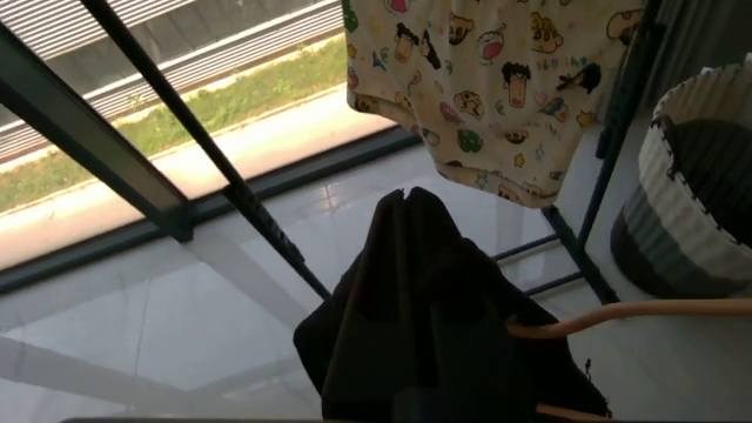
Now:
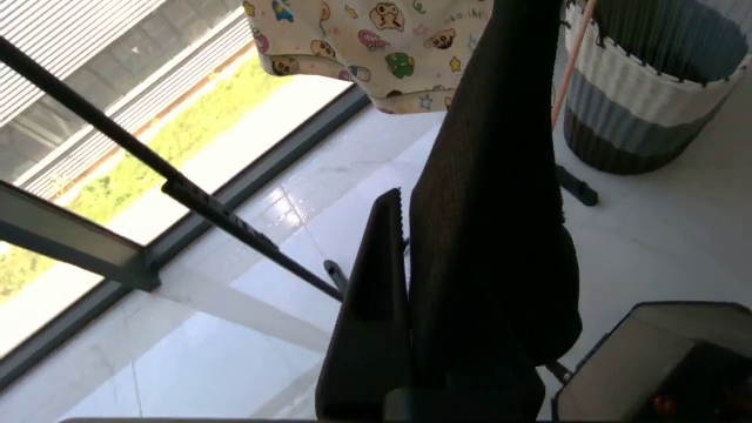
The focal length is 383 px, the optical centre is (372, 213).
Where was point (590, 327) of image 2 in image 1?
out of view
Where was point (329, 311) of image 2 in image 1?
hidden
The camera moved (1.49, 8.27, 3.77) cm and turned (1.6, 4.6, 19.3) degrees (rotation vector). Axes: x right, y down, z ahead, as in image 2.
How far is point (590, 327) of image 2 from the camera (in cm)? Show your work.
Same point in image 1: out of view, so can't triangulate
Depth by eye ≈ 97.2 cm
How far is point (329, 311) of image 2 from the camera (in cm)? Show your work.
Same point in image 1: hidden, so can't triangulate
Depth by eye ≈ 126.1 cm
